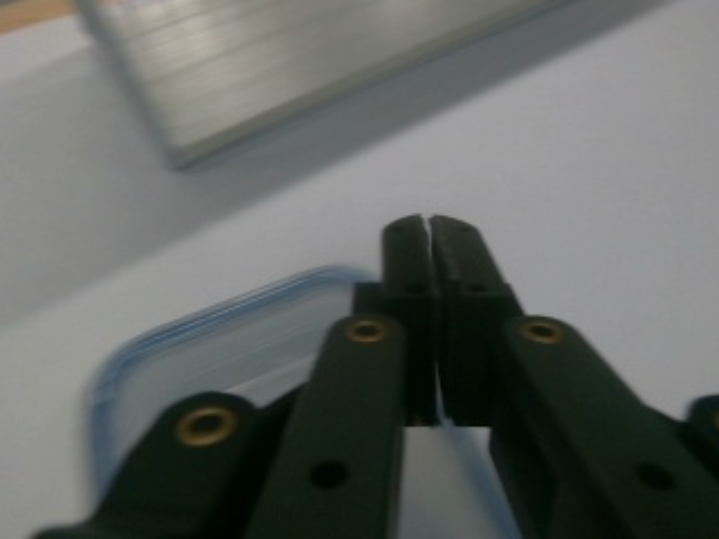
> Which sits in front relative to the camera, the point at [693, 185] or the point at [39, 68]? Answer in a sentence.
The point at [693, 185] is closer to the camera.
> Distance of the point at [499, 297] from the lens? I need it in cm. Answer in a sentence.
I'd estimate 8.1 cm.
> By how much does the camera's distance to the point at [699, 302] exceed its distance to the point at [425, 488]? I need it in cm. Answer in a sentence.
It's 3.1 cm farther away.
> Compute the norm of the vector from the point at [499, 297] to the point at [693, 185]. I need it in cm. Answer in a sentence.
It comes to 21.0 cm.
